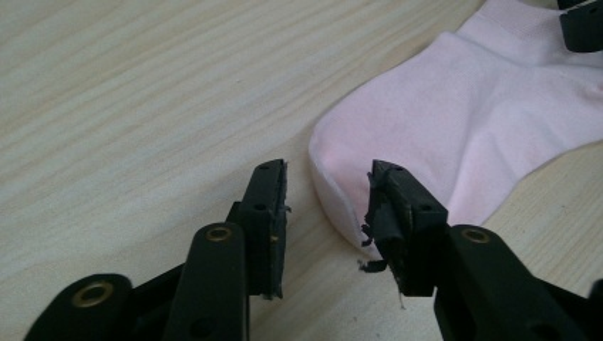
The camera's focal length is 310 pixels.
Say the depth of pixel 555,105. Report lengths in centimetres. 15.6 centimetres
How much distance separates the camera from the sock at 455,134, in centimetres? 13.5 centimetres
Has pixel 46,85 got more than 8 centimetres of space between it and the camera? yep
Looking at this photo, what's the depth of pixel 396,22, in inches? 6.3 inches
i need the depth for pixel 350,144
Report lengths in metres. 0.116 metres
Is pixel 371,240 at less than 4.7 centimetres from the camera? nope
